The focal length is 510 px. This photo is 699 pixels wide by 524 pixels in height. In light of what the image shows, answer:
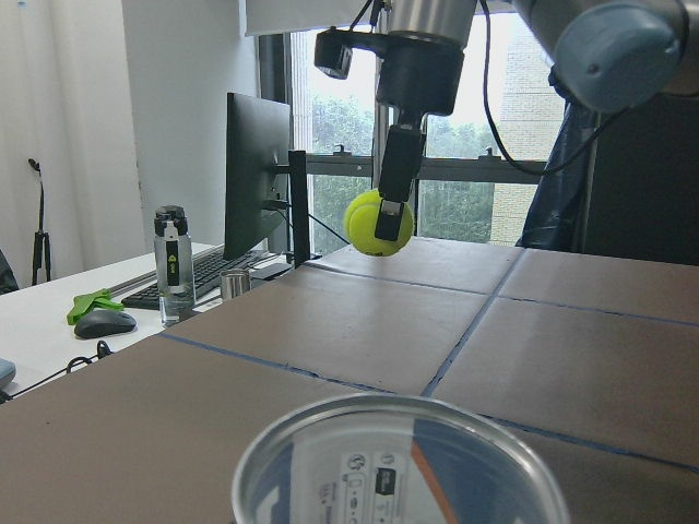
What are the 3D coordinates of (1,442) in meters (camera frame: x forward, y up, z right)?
(0.478, -0.169, -0.330)

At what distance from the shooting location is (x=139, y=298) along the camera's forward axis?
1150 millimetres

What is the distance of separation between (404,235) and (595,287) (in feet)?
2.132

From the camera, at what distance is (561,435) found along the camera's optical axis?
495 mm

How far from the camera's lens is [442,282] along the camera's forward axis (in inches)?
39.09

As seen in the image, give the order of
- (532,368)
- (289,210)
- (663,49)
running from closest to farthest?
(663,49) < (532,368) < (289,210)

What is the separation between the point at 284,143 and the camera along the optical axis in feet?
4.303

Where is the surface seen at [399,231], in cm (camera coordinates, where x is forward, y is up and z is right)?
(45.3, 2.9, 4.4)

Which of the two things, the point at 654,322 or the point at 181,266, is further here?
the point at 181,266

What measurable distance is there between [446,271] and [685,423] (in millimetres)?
587

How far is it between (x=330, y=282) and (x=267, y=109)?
44.5 cm

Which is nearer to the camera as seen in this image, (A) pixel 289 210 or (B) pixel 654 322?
(B) pixel 654 322

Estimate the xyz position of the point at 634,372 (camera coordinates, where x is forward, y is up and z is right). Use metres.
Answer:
(0.621, -0.132, 0.348)

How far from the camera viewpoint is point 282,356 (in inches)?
26.15

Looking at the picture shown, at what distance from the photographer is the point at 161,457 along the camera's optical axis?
0.458 meters

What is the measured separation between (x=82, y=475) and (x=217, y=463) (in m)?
0.113

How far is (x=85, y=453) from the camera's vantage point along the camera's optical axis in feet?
1.516

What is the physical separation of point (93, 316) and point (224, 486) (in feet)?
2.333

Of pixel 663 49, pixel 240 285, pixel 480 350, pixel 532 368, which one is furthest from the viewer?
pixel 240 285

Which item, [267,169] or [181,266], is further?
[267,169]

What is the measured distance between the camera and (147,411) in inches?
21.07

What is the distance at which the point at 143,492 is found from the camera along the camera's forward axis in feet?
1.356

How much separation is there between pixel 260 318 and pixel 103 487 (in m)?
0.399
